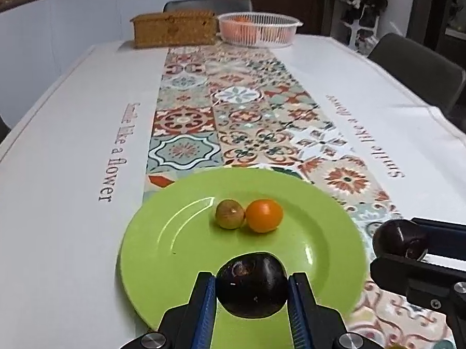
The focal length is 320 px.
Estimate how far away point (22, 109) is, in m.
1.128
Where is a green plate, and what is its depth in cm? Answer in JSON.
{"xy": [172, 240], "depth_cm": 28.7}
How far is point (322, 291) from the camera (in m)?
0.248
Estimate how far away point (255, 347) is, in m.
0.205
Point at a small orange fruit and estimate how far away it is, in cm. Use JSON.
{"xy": [265, 214], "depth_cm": 29.1}
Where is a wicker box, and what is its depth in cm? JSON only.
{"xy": [181, 27], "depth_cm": 81.6}
